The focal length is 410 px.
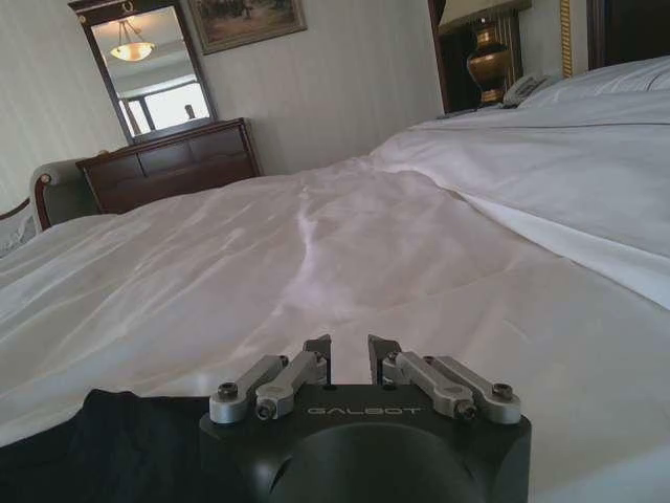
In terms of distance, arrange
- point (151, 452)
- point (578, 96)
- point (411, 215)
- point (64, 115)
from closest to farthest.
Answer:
point (151, 452) → point (411, 215) → point (578, 96) → point (64, 115)

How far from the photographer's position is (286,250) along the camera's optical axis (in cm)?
56.0

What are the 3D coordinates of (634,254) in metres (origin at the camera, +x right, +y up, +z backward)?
(0.206, 0.001, -0.275)

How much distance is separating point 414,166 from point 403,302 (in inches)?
19.83

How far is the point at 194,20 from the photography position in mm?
2913

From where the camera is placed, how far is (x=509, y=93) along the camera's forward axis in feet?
6.009

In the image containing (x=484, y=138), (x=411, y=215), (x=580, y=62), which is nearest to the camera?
(x=411, y=215)

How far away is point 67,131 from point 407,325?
11.622 feet

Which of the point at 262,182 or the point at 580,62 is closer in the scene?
the point at 262,182

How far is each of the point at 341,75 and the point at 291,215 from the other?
2708mm

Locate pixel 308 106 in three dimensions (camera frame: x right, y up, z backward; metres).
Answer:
(-0.175, 1.155, -3.183)

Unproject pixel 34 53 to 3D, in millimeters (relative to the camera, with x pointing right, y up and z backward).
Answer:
(-2091, 1417, -2864)

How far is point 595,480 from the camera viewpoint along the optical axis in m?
0.163

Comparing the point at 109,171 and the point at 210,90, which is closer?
the point at 109,171

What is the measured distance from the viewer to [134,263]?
2.218ft

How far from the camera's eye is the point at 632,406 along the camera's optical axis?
188mm

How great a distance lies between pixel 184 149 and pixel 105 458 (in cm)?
274.5

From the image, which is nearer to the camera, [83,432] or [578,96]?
[83,432]

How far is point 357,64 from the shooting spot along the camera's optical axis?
3131 millimetres

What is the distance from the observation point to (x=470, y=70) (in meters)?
2.066

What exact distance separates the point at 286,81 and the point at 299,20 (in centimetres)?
43.3

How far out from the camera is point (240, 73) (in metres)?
3.060

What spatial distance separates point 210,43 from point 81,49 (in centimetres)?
90.9
